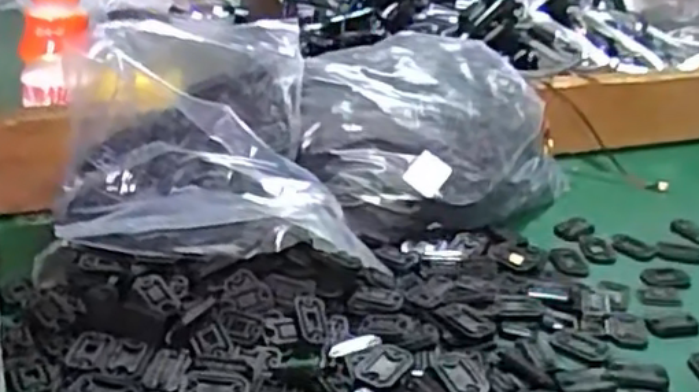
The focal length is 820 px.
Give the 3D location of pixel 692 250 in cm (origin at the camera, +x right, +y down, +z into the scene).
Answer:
(31.8, 5.0, 75.2)

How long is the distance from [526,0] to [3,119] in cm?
64.1

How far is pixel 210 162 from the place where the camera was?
650mm

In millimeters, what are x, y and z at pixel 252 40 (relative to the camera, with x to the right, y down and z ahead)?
(-85, -137, 720)

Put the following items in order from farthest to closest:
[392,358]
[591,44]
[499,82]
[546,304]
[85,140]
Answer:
[591,44] → [499,82] → [85,140] → [546,304] → [392,358]

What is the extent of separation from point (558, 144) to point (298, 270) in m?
0.426

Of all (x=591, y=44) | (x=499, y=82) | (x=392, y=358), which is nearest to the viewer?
(x=392, y=358)

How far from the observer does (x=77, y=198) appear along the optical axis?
26.32 inches

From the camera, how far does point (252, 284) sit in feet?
1.962

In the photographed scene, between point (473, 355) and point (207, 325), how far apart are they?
18.4cm

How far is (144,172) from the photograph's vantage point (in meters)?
0.665

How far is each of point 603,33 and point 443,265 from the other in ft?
1.709

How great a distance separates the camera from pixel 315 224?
597mm

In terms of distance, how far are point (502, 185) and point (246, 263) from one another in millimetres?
268

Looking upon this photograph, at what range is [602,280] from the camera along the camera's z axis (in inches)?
27.29

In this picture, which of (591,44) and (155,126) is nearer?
(155,126)

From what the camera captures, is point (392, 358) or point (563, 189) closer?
point (392, 358)

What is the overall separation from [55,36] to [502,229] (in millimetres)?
431

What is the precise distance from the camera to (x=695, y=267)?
2.368 ft

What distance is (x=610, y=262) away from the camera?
28.62 inches

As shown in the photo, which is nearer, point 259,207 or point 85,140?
point 259,207

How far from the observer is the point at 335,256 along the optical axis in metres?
0.630

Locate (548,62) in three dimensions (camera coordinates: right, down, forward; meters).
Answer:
(0.241, -0.162, 0.982)
